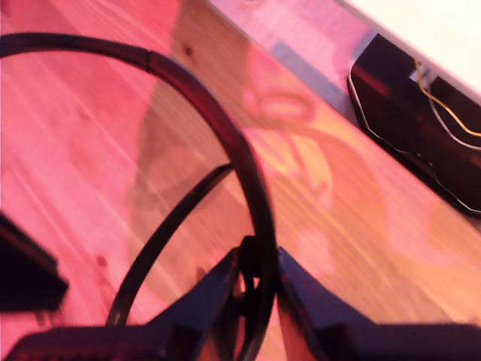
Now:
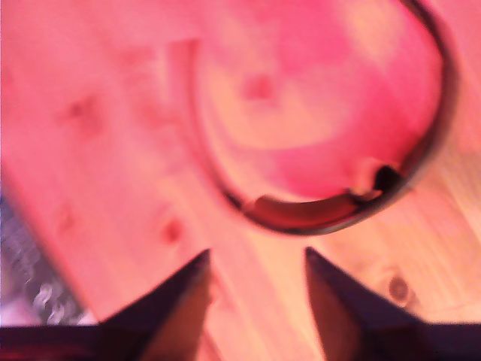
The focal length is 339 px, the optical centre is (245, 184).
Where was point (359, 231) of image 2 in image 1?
out of view
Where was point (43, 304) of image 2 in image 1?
out of view
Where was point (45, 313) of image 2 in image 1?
out of view
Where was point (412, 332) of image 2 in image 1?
on the gripper
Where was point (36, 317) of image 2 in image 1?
out of view
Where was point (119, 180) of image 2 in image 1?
out of view
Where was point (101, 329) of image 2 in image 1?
on the gripper
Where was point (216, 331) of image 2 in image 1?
out of view
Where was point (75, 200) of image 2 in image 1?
out of view
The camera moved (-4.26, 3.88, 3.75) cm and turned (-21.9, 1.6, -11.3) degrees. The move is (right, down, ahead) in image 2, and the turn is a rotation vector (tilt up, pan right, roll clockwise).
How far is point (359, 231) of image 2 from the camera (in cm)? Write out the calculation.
Match in image 1: out of view, so can't triangulate
Depth by eye ~ 22.4 cm
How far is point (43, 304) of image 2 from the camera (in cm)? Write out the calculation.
Match in image 1: out of view, so can't triangulate
Depth by eye ~ 37.3 cm
